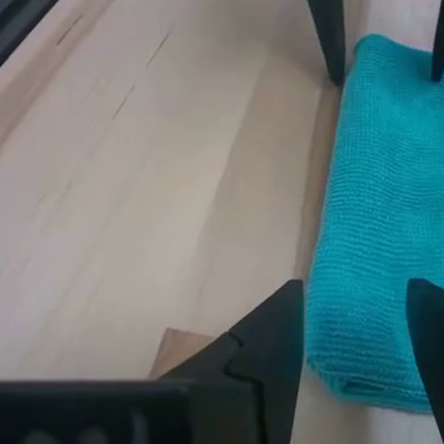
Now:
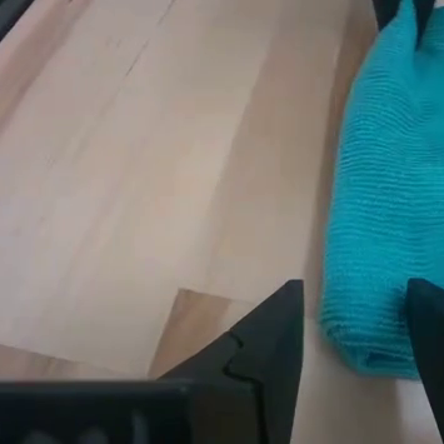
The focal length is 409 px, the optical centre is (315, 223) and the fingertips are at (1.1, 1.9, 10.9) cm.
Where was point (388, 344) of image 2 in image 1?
[365, 374]
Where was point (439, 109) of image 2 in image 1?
[422, 159]
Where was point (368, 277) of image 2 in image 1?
[349, 309]
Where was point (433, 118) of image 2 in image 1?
[416, 166]
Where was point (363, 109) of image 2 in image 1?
[352, 153]
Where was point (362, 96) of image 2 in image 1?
[350, 142]
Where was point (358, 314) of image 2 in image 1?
[338, 345]
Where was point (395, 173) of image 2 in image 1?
[380, 216]
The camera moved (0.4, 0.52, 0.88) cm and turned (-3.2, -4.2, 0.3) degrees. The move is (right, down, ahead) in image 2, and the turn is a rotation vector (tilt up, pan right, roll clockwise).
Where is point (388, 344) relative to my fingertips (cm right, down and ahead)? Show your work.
Same point in image 1: (365, 374)
Lens distortion: small
With the camera's turn undone = (365, 374) rotated by (3.2, 4.2, -0.3) degrees = (395, 350)
Disparity in x = 395 - 388 = 7 px, too small to triangulate
Depth by eye ≈ 10.9 cm
Right of the camera = (x - centre x) · depth / focal length = (388 - 315) · 10.9 / 409 = 1.9 cm
Down from the camera = (y - centre y) · depth / focal length = (344 - 223) · 10.9 / 409 = 3.2 cm
From the fingertips = (right, down, depth) - fingertips = (1.9, 3.2, 10.9) - (1.1, 1.9, 10.9) = (0.8, 1.3, 0.0) cm
Between the fingers? maybe
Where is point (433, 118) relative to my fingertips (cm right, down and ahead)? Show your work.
Same point in image 1: (416, 166)
Lens distortion: too large to triangulate
Depth by eye ≈ 14.7 cm
Right of the camera = (x - centre x) · depth / focal length = (433 - 315) · 14.7 / 409 = 4.2 cm
Down from the camera = (y - centre y) · depth / focal length = (118 - 223) · 14.7 / 409 = -3.8 cm
From the fingertips = (right, down, depth) - fingertips = (4.2, -3.8, 14.7) - (1.1, 1.9, 10.9) = (3.1, -5.7, 3.8) cm
Between the fingers? no
